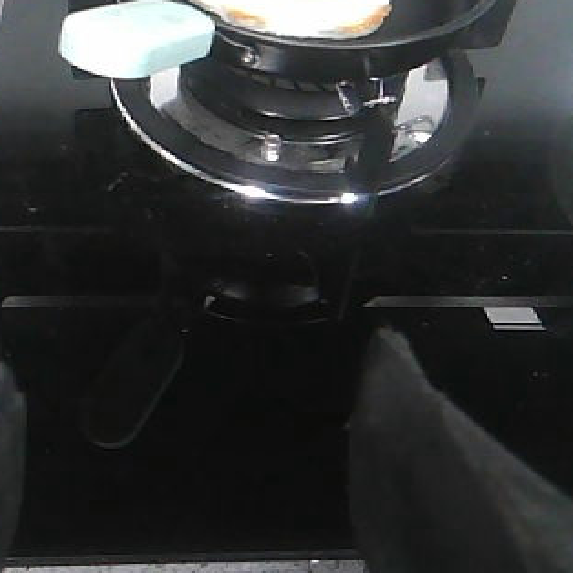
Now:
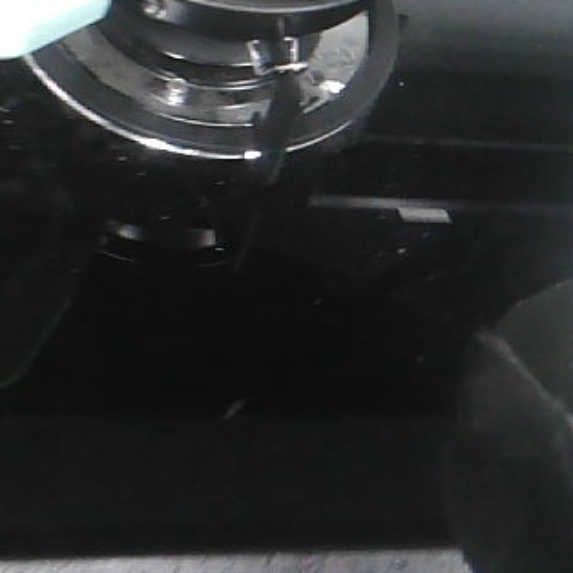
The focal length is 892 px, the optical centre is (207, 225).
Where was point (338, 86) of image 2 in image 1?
[425, 136]
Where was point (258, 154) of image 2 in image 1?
[352, 197]
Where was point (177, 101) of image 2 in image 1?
[273, 155]
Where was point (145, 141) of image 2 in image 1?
[245, 190]
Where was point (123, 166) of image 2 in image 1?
[226, 214]
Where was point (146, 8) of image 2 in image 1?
[243, 56]
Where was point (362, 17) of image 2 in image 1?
[441, 81]
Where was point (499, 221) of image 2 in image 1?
out of view
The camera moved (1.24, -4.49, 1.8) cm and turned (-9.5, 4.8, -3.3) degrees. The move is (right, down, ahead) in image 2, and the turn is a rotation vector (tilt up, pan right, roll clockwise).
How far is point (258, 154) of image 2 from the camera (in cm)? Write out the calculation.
Match in image 1: (352, 197)
Lens distortion: small
Without the rotation = (352, 197) rotated by (9.5, -4.8, 3.3) degrees = (284, 54)
Shift in y = 54 - 154 = -100 px
Pixels from centre = 54 - 225 = -171 px
Depth = (focal length × move down - pixels from centre × move ahead) / shift = (892 × (-4.49) - (-171) × 1.8) / (-100) = (-4005.08 - (-307.8)) / (-100) = -3697.28 / (-100) = 37.0 cm
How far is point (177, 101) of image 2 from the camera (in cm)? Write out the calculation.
Match in image 1: (273, 155)
Lens distortion: small
Without the rotation = (273, 155) rotated by (9.5, -4.8, 3.3) degrees = (207, 5)
Shift in y = 5 - 101 = -96 px
Pixels from centre = 5 - 225 = -220 px
Depth = (focal length × move down - pixels from centre × move ahead) / shift = (892 × (-4.49) - (-220) × 1.8) / (-96) = (-4005.08 - (-396)) / (-96) = -3609.08 / (-96) = 37.6 cm
